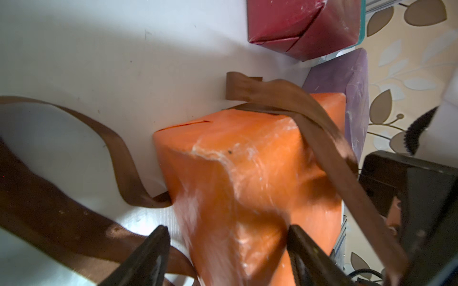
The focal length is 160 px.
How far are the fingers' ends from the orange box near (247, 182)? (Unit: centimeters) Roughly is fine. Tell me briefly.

Something like 4 centimeters.

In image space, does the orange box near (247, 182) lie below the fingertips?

No.

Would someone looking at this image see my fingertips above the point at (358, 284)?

Yes.

